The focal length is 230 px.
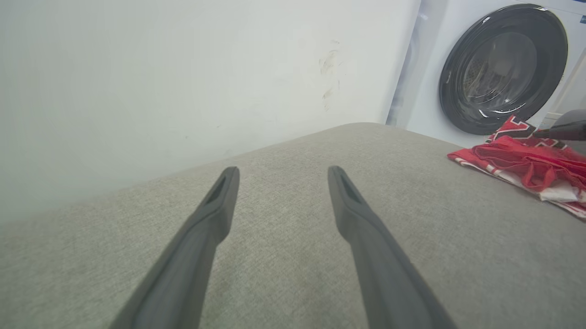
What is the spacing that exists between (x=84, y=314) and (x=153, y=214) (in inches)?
3.37

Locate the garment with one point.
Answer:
(526, 160)

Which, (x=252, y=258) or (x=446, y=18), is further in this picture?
(x=446, y=18)

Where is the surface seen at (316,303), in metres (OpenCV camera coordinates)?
(0.015, 0.089, 0.133)

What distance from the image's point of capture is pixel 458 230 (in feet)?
0.669

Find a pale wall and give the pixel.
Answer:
(183,82)

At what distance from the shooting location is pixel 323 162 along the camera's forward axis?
0.309 meters

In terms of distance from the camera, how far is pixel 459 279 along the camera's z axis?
156 mm

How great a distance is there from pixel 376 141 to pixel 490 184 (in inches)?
7.00

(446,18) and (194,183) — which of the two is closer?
(194,183)

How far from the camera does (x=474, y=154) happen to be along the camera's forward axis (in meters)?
0.327

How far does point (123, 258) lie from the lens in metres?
0.149

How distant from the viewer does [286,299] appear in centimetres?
13.4

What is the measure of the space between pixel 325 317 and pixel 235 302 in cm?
5.3

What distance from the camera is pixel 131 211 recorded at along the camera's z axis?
19.4 centimetres

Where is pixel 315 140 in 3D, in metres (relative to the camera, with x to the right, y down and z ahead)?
(0.041, -0.028, 0.392)

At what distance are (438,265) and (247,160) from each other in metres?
0.231

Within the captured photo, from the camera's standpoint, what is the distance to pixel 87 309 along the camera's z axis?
117mm

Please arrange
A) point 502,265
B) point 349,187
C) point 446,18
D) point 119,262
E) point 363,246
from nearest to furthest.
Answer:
point 363,246
point 349,187
point 119,262
point 502,265
point 446,18

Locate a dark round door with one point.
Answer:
(499, 68)
